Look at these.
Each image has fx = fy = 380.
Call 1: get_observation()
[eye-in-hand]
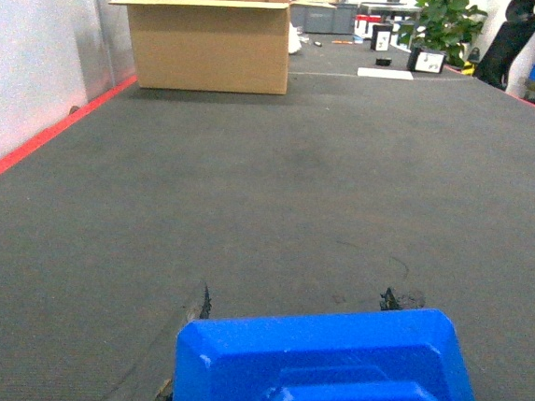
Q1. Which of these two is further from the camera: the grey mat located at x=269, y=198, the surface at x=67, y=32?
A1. The surface at x=67, y=32 is farther.

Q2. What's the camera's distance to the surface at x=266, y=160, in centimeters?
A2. Maybe 72.6cm.

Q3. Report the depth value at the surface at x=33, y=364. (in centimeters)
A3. I'd say 32.4cm.

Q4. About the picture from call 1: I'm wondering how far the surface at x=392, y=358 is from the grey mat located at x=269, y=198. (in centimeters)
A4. Roughly 53.7cm.

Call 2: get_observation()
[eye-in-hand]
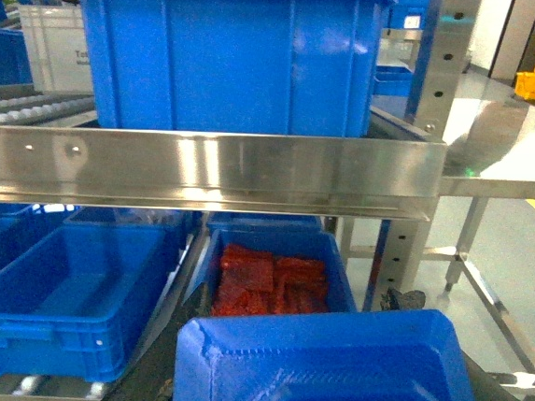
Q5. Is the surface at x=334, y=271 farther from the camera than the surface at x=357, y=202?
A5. yes

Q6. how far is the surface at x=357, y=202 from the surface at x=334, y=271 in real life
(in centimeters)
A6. I'd say 51.1cm.

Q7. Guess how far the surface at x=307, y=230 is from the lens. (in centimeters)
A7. It's roughly 110.5cm from the lens.

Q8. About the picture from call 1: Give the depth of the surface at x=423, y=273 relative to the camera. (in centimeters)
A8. It's about 44.4cm away.

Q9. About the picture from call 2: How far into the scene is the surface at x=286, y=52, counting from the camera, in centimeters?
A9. Approximately 41.3cm.

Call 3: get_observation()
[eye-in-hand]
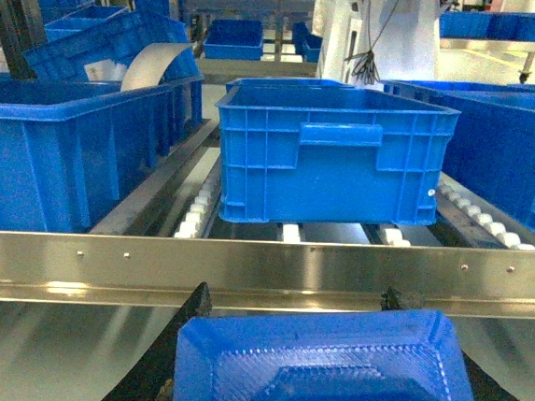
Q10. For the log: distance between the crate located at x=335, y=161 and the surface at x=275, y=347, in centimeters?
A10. About 45.2cm.

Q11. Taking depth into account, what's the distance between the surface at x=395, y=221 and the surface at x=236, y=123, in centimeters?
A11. Around 25.7cm, point to point.

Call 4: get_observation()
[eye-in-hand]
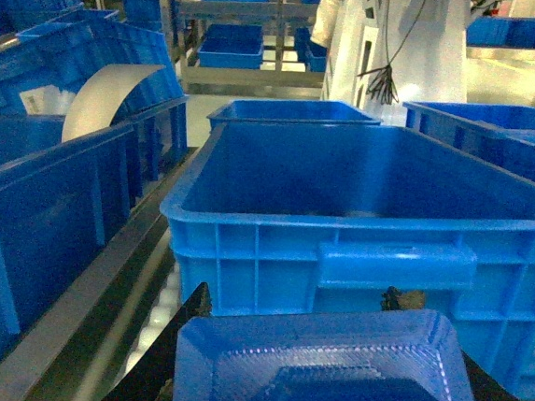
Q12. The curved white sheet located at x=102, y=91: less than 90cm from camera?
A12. yes

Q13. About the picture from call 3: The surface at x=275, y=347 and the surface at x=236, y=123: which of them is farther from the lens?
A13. Probably the surface at x=236, y=123.

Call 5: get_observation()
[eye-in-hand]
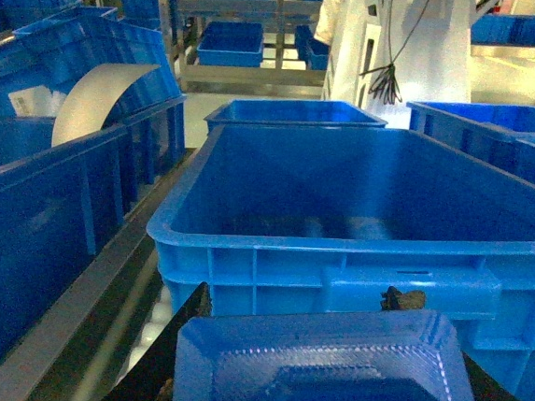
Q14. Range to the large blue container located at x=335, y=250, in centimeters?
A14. I'd say 20.9cm.

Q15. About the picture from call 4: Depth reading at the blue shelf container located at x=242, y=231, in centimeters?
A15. I'd estimate 24.4cm.

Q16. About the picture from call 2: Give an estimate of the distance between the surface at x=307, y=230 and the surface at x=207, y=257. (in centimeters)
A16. The distance is about 31.2cm.

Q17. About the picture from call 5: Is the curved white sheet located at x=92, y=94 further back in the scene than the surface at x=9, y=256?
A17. yes

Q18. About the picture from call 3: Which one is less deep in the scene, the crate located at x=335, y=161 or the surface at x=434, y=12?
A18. Looks like the crate located at x=335, y=161.

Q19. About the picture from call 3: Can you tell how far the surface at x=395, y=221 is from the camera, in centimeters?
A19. It's about 52.9cm away.

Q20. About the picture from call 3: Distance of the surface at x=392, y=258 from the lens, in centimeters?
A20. Approximately 44.8cm.

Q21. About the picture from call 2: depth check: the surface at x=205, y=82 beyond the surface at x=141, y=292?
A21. no

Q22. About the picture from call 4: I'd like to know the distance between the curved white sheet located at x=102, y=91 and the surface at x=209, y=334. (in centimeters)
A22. My estimate is 61.7cm.

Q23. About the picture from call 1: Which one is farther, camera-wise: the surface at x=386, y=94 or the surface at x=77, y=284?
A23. The surface at x=386, y=94 is farther.

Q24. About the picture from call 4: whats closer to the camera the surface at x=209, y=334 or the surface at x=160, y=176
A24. Pretty sure it's the surface at x=209, y=334.

